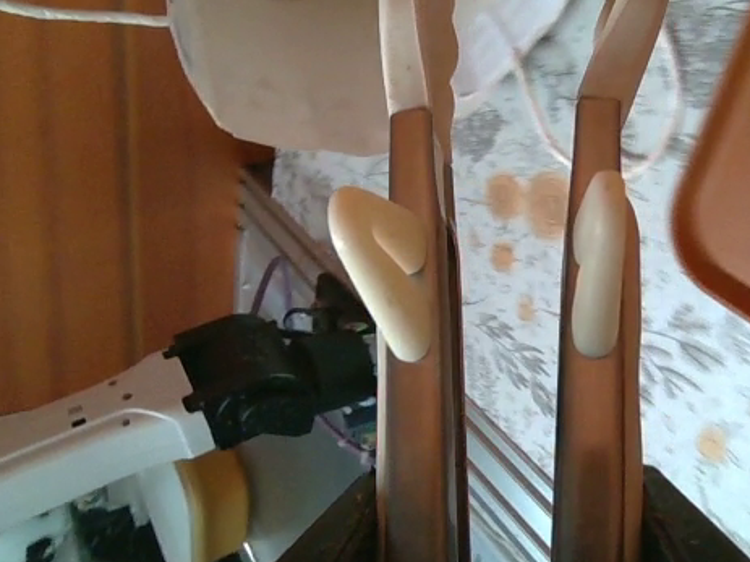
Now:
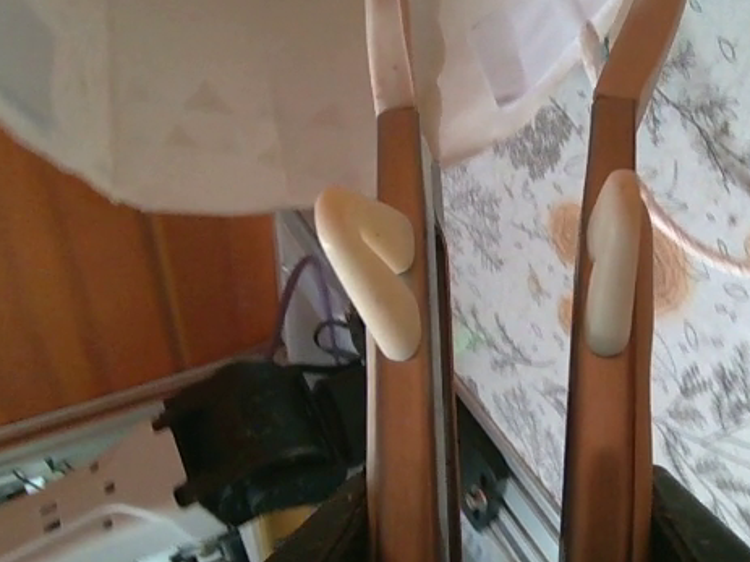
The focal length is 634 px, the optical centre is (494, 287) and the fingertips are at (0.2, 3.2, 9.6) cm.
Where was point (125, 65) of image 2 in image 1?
[212, 57]
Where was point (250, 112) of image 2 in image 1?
[293, 96]
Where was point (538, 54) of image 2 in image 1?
[486, 65]
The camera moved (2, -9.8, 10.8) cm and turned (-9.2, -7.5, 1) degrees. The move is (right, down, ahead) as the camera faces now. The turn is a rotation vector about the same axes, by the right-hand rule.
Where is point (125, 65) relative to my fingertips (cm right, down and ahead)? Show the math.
Same point in image 1: (212, 57)
Lens distortion: small
With the camera's turn undone = (212, 57) rotated by (9.2, 7.5, -1) degrees = (285, -47)
Parallax in x = 285 - 125 = 160 px
Pixels from centre = 285 - 494 = -209 px
Depth = (focal length * move right - pixels from centre * move ahead) / parallax = (634 * 2 - (-209) * 10.8) / 160 = (1268 - (-2257.2)) / 160 = 3525.2 / 160 = 22.0 cm
Right of the camera: about -13.0 cm
Down from the camera: about -7.9 cm
From the fingertips = (right, down, depth) - fingertips = (-13.0, -7.9, 22.0) - (0.2, 3.2, 9.6) = (-13.2, -11.1, 12.4) cm
Between the fingers? no
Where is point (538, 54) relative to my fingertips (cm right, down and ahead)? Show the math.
Same point in image 1: (486, 65)
Lens distortion: small
With the camera's turn undone = (486, 65) rotated by (9.2, 7.5, -1) degrees = (567, -60)
Parallax in y = -60 - 54 = -114 px
Pixels from centre = -60 - 287 = -347 px
Depth = (focal length * move down - pixels from centre * move ahead) / parallax = (634 * (-9.8) - (-347) * 10.8) / (-114) = (-6213.2 - (-3747.6)) / (-114) = -2465.6 / (-114) = 21.6 cm
Right of the camera = (x - centre x) * depth / focal length = (538 - 494) * 21.6 / 634 = 1.5 cm
Down from the camera = (y - centre y) * depth / focal length = (54 - 287) * 21.6 / 634 = -7.9 cm
From the fingertips = (right, down, depth) - fingertips = (1.5, -7.9, 21.6) - (0.2, 3.2, 9.6) = (1.3, -11.1, 12.0) cm
Between the fingers? no
